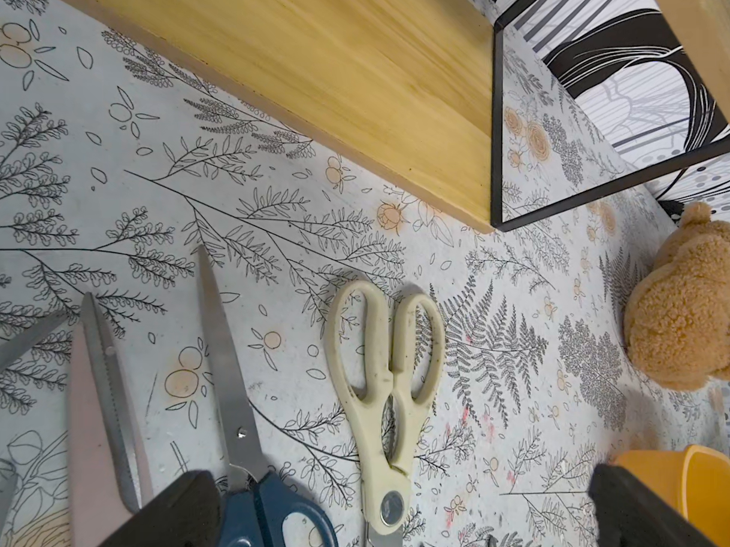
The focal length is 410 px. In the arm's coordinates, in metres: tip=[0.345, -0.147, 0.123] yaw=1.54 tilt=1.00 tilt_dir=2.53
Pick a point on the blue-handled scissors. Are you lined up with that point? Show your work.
Blue-handled scissors: at (259, 506)
Spot straight below the gripper: (236, 445)
Offset right in the image ≈ 0.012 m
Offset up in the image ≈ -0.024 m
Image right, in the arm's axes = (cos(yaw), sin(yaw)) = (cos(1.54), sin(1.54)) = (0.031, 1.000)
Image up, in the arm's axes = (-sin(yaw), cos(yaw)) = (-1.000, 0.031)
Move = offset right × image right + offset up × image up = 0.012 × (0.031, 1.000) + (-0.024) × (-1.000, 0.031) = (0.024, 0.011) m
Target = tip + move = (0.345, -0.147) + (0.024, 0.011) = (0.369, -0.136) m
Length of the move = √(0.024² + 0.011²) = 0.026 m
Lined up (within 0.02 m)? 0.026 ≥ 0.02, so no
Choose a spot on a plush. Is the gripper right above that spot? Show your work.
Plush: at (702, 322)
Spot straight below the gripper: (236, 445)
Offset right in the image ≈ 0.396 m
Offset up in the image ≈ 0.079 m
Image right, in the arm's axes = (cos(yaw), sin(yaw)) = (cos(1.54), sin(1.54)) = (0.031, 1.000)
Image up, in the arm's axes = (-sin(yaw), cos(yaw)) = (-1.000, 0.031)
Move = offset right × image right + offset up × image up = 0.396 × (0.031, 1.000) + 0.079 × (-1.000, 0.031) = (-0.067, 0.398) m
Target = tip + move = (0.345, -0.147) + (-0.067, 0.398) = (0.278, 0.251) m
Length of the move = √((-0.067)² + 0.398²) = 0.404 m
Lined up (within 0.02 m)? 0.404 ≥ 0.02, so no
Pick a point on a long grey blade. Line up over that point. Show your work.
Long grey blade: at (99, 337)
Spot straight below the gripper: (236, 445)
Offset right in the image ≈ -0.054 m
Offset up in the image ≈ 0.037 m
Image right, in the arm's axes = (cos(yaw), sin(yaw)) = (cos(1.54), sin(1.54)) = (0.031, 1.000)
Image up, in the arm's axes = (-sin(yaw), cos(yaw)) = (-1.000, 0.031)
Move = offset right × image right + offset up × image up = -0.054 × (0.031, 1.000) + 0.037 × (-1.000, 0.031) = (-0.039, -0.053) m
Target = tip + move = (0.345, -0.147) + (-0.039, -0.053) = (0.306, -0.200) m
Length of the move = √((-0.039)² + (-0.053)²) = 0.066 m
Lined up before the move (within 0.02 m)? 0.066 ≥ 0.02, so no
